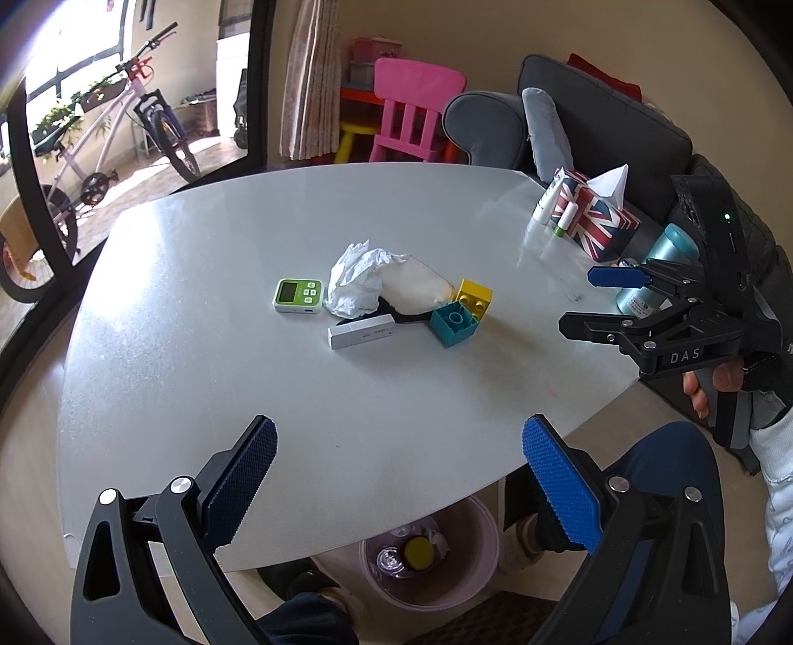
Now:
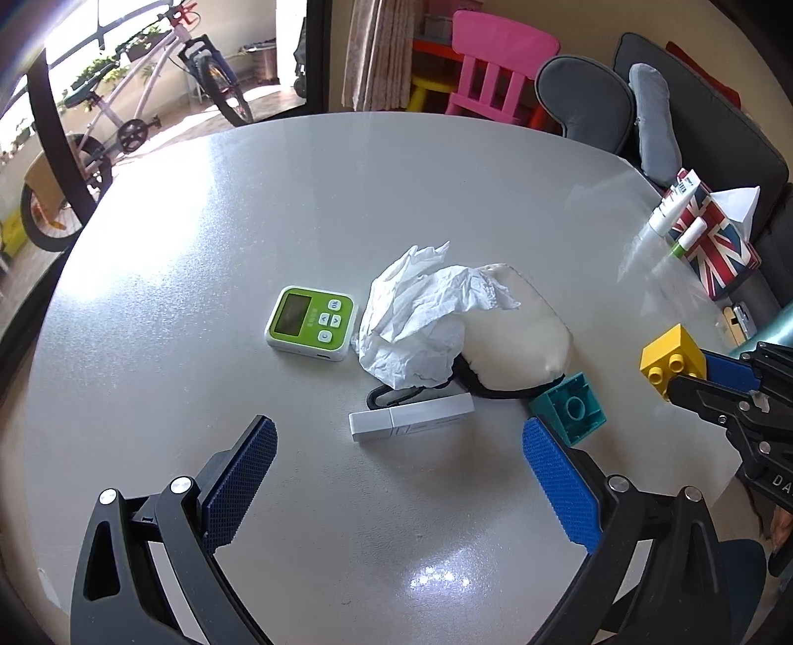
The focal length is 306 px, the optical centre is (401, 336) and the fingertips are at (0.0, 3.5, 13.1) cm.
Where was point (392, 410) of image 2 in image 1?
[350, 324]
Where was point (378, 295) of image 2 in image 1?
[336, 271]
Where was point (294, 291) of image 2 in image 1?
[286, 281]
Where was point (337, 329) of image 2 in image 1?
[315, 296]
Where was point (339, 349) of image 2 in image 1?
[317, 305]
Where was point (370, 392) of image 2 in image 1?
[337, 323]
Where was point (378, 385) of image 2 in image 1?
[341, 320]
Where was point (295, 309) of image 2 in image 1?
[288, 289]
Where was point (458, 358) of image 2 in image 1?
[381, 297]
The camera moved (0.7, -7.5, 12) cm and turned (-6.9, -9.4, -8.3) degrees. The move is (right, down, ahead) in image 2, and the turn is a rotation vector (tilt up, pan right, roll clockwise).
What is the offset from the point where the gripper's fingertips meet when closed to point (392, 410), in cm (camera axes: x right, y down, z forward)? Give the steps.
In image 1: (350, 324)
Lens distortion: small
With the camera's turn undone = (350, 324) rotated by (6.9, 9.4, 8.3) degrees = (405, 284)
Shift in y = 284 - 410 = -126 px
Pixels from centre = 284 - 336 = -52 px
Depth = (focal length · move down - pixels from centre · move ahead) / shift = (306 · (-7.5) - (-52) · 12) / (-126) = (-2295 - (-624)) / (-126) = -1671 / (-126) = 13.3 cm
Right of the camera = (x - centre x) · depth / focal length = (392 - 401) · 13.3 / 306 = -0.4 cm
Down from the camera = (y - centre y) · depth / focal length = (410 - 336) · 13.3 / 306 = 3.2 cm
Offset = (right, down, depth) - fingertips = (-0.4, 3.2, 13.3) - (0.0, 3.5, 13.1) = (-0.4, -0.3, 0.2) cm
Would closing now pinch that exact spot? yes
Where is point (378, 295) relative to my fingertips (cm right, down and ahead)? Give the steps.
In image 1: (336, 271)
Lens distortion: too large to triangulate
Estimated depth ≈ 13.7 cm
Right of the camera = (x - centre x) · depth / focal length = (378 - 401) · 13.7 / 306 = -1.0 cm
Down from the camera = (y - centre y) · depth / focal length = (295 - 336) · 13.7 / 306 = -1.8 cm
Offset = (right, down, depth) - fingertips = (-1.0, -1.8, 13.7) - (0.0, 3.5, 13.1) = (-1.0, -5.3, 0.6) cm
Would closing now pinch that exact spot? no
